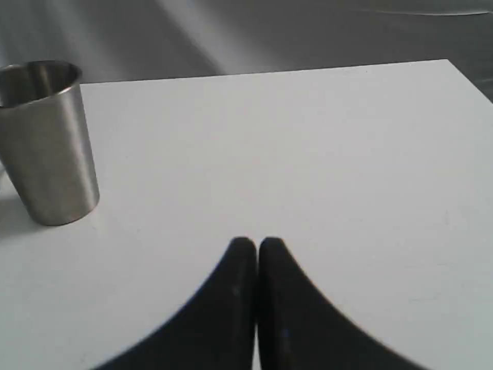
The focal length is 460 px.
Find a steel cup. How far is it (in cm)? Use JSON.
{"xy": [39, 149], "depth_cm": 36.3}
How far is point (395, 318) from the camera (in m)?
0.322
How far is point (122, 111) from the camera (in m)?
0.599
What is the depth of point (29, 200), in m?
0.391
